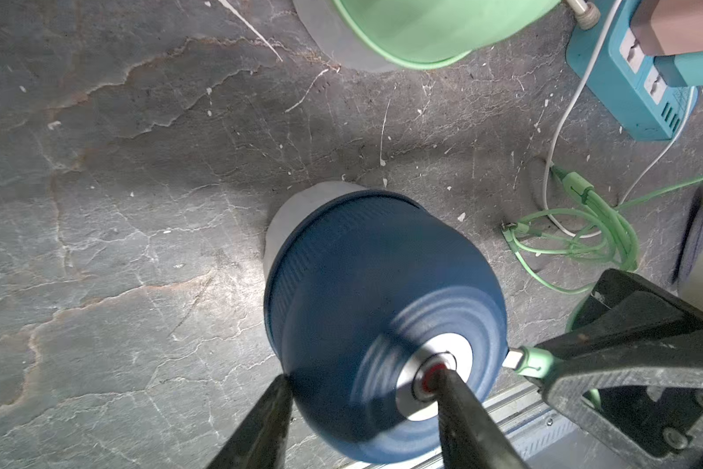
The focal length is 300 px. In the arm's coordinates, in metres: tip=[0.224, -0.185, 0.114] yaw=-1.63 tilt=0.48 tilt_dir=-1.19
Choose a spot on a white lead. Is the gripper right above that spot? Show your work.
White lead: at (584, 11)
Spot straight below the gripper: (365, 391)
Error right in the image ≈ 0.220 m
Error up in the image ≈ 0.158 m
Image right, in the arm's axes = (cos(yaw), sin(yaw)) = (cos(-1.63), sin(-1.63)) = (-0.059, -0.998)
Image up, in the arm's axes = (-sin(yaw), cos(yaw)) = (0.998, -0.059)
Move = error right × image right + error up × image up = 0.220 × (-0.059, -0.998) + 0.158 × (0.998, -0.059) = (0.145, -0.229) m
Goal = tip + move = (0.224, -0.185) + (0.145, -0.229) = (0.369, -0.414) m
Length of the move = √(0.145² + (-0.229)²) = 0.271 m
Lined up (within 0.02 m)? 0.271 ≥ 0.02, so no
